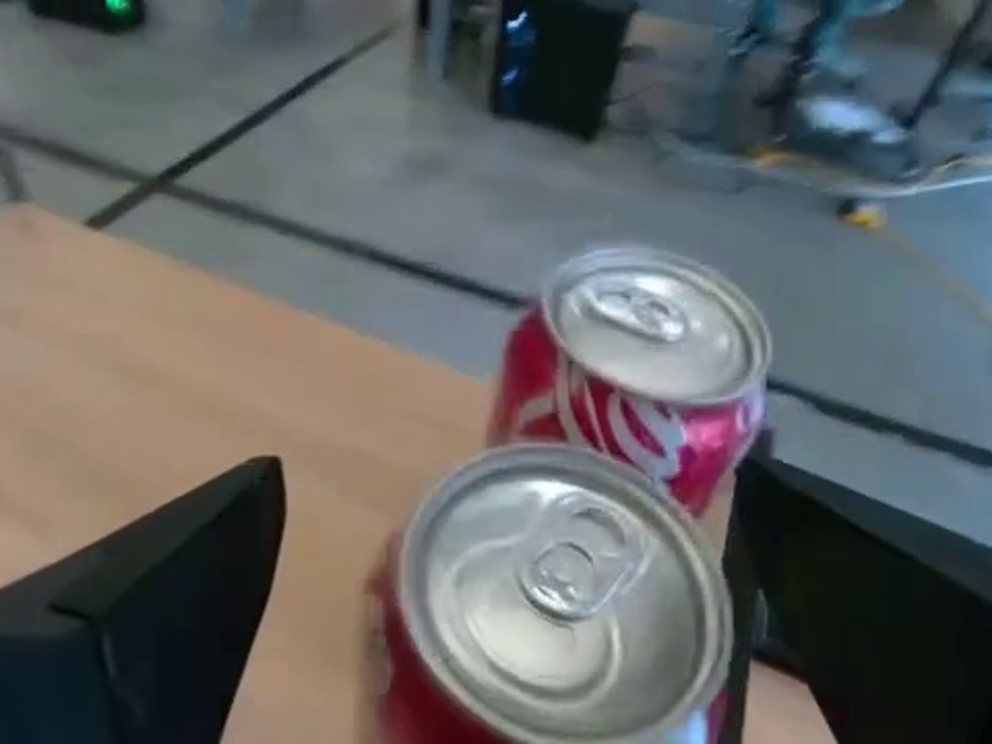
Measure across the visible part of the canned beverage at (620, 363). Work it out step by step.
Actual span: about 6.0 cm
Edges: (515, 327), (761, 411)
Span in the image = sqrt((761 - 515)^2 + (411 - 327)^2) = 260 px
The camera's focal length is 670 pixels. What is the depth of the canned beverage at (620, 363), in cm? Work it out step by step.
Depth = focal length * actual span / span in the image = 670 * 6.0 / 260 = 15.5 cm
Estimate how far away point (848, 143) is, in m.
2.630
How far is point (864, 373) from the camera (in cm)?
182.4
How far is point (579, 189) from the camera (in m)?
2.353
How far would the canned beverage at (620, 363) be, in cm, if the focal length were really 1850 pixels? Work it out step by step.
Depth = focal length * actual span / span in the image = 1850 * 6.0 / 260 = 42.7 cm
